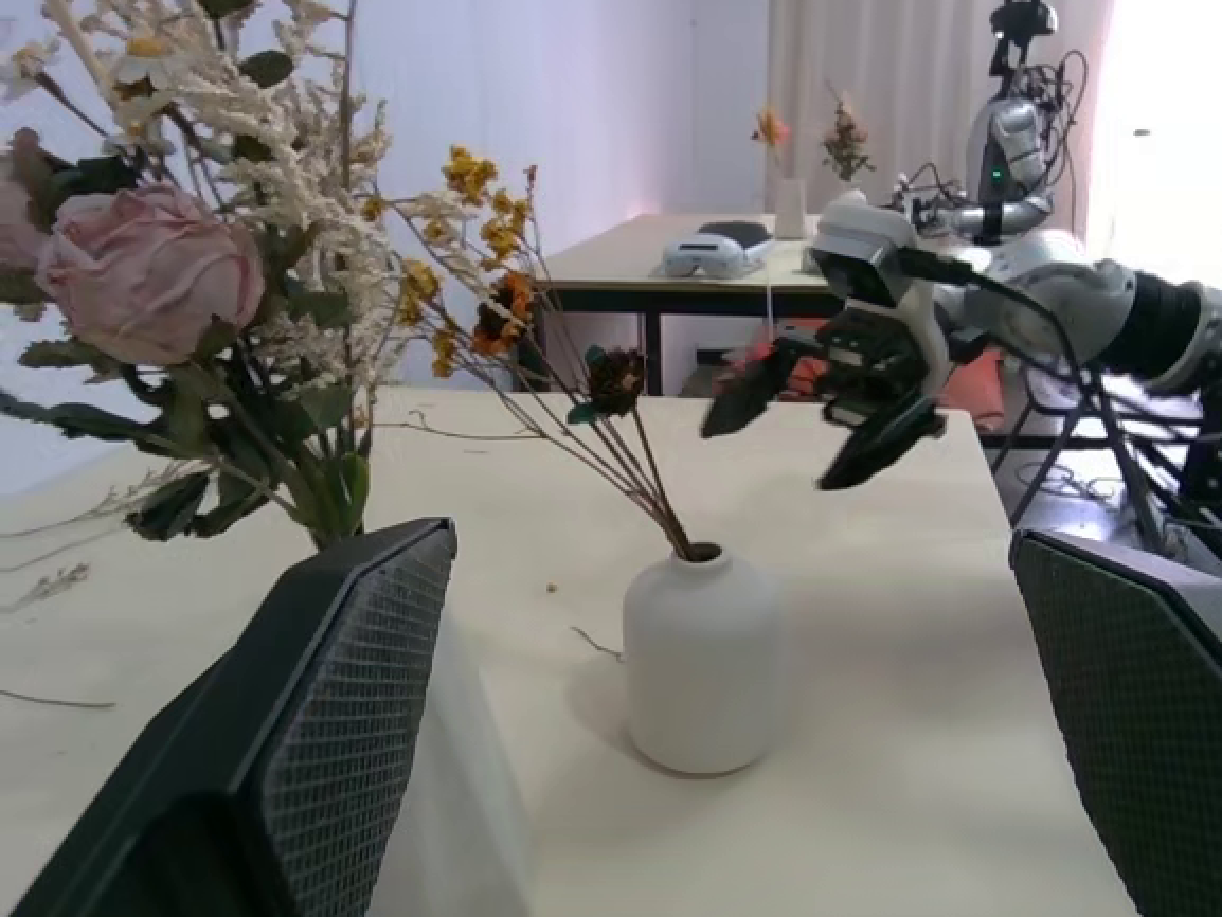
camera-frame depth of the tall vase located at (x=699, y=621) I'd say 34.8 cm.
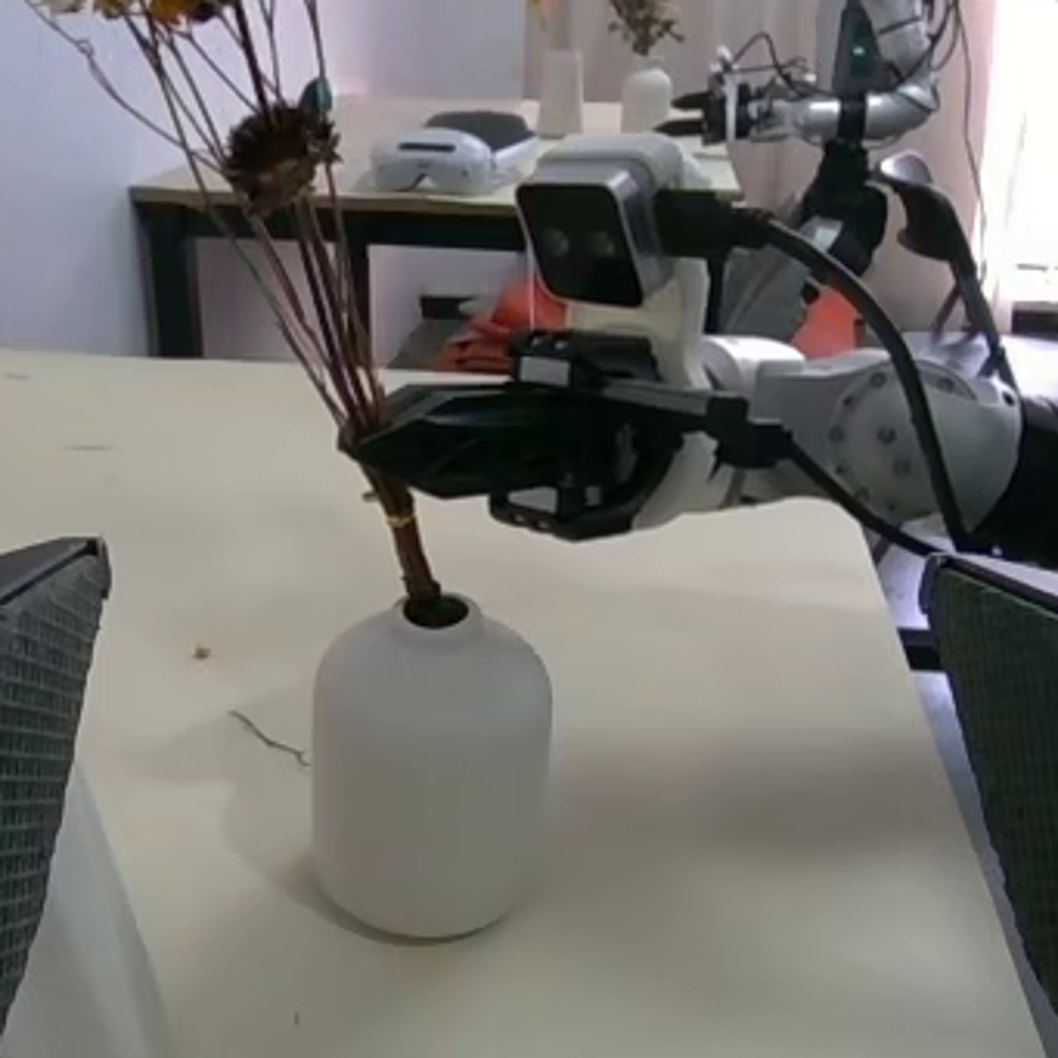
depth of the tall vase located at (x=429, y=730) I'd say 34.2 cm.
